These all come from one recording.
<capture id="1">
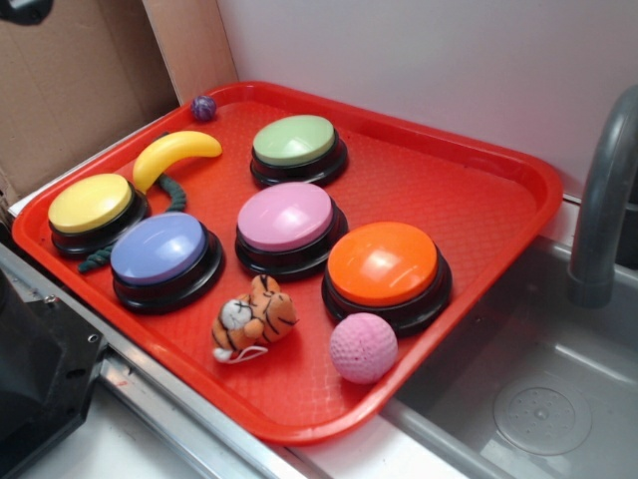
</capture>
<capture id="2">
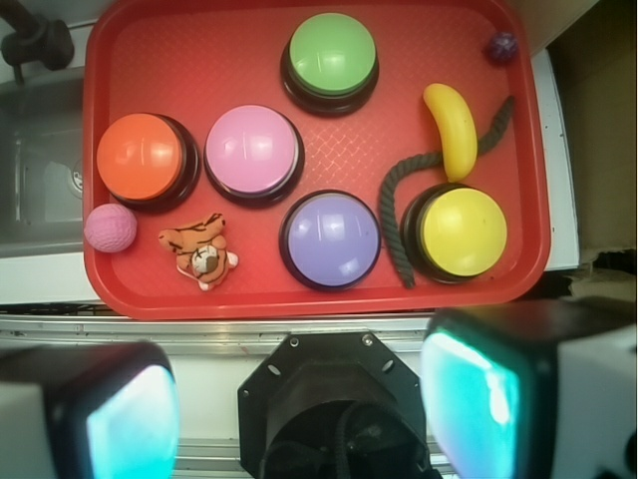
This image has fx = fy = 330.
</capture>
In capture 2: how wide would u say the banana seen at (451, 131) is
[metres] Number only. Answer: 0.028
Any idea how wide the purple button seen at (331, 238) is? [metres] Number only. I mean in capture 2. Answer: 0.081
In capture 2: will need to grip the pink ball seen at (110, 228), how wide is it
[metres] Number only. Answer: 0.041
